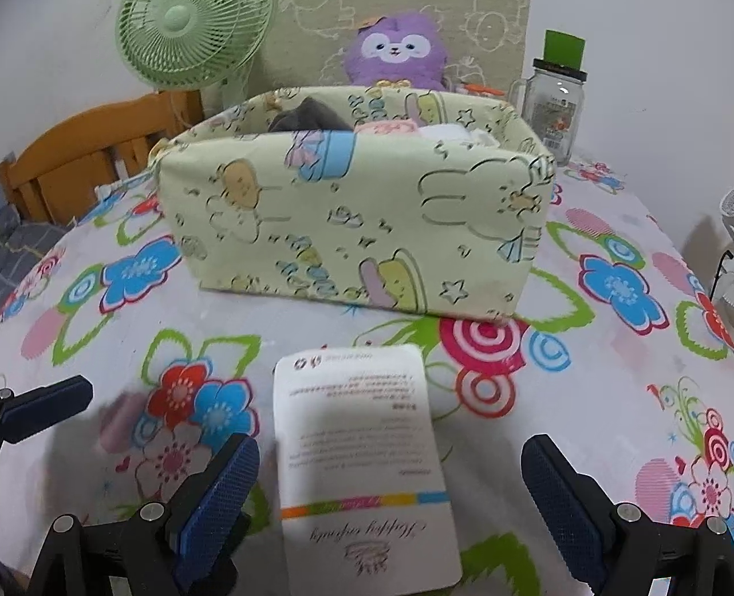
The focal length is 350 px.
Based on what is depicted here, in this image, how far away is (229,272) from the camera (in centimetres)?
19.4

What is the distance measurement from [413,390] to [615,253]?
0.230m

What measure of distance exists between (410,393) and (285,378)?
0.057 m

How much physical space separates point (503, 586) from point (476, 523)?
0.029 meters

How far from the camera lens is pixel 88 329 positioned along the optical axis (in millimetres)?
197

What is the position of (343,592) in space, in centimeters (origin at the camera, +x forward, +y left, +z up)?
(9.0, 1.0, -10.0)

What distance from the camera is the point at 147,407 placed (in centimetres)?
15.3

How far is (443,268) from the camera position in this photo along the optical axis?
0.164 m

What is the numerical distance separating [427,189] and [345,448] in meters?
0.107

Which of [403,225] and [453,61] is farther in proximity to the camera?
[453,61]

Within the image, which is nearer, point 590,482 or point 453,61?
point 590,482

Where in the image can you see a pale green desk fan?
(192, 18)

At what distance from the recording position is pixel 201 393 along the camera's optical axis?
0.159 metres

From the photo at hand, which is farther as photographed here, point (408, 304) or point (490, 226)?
point (408, 304)

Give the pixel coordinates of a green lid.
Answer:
(564, 48)

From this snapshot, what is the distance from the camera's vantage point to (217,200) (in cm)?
15.6

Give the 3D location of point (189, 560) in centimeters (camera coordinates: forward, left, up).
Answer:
(5.6, 4.3, -5.8)

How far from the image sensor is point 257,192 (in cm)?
14.9

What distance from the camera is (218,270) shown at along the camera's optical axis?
193 millimetres
